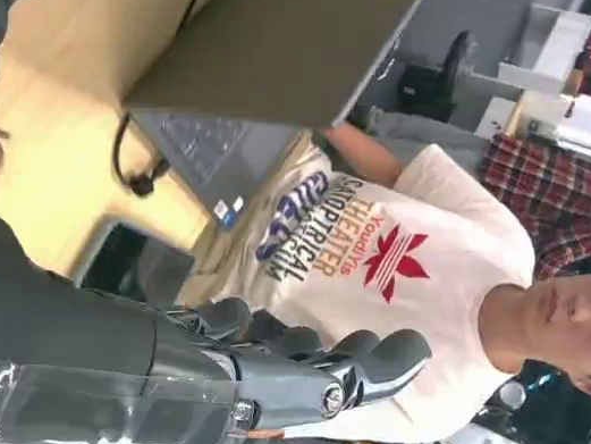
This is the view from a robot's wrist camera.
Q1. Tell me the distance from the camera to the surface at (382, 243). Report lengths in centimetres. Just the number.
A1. 89.2

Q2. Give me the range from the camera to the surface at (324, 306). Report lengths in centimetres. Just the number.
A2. 87.3

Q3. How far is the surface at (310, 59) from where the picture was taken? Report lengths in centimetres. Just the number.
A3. 30.2

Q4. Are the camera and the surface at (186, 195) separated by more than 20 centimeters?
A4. yes

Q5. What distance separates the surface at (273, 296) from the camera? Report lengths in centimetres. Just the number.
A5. 90.9

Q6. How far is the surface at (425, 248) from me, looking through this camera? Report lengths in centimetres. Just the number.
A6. 85.8

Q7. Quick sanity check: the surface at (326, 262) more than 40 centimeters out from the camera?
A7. yes

